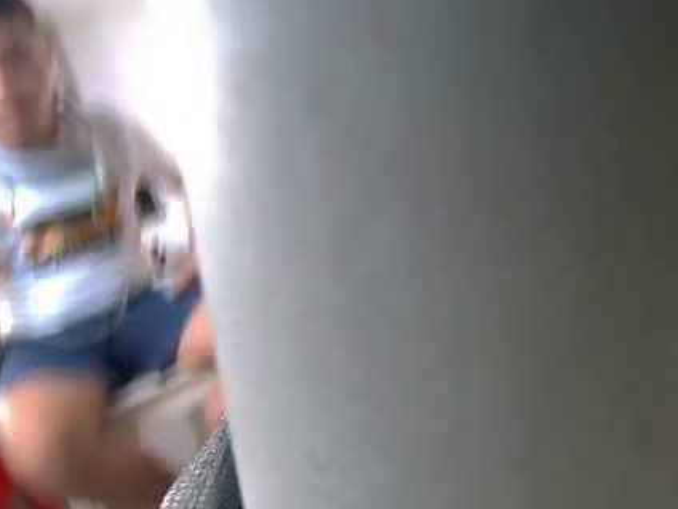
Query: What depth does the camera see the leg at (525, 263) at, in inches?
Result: 1.8 inches or so.
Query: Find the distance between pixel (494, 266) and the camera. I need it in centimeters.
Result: I'd estimate 4.7 centimeters.
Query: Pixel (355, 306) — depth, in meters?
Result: Maybe 0.051 meters.
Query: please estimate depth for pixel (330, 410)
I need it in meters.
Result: 0.055 meters, roughly.
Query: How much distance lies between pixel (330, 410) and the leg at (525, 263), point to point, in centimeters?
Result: I get 2.1 centimeters.
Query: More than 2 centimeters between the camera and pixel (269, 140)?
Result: Yes
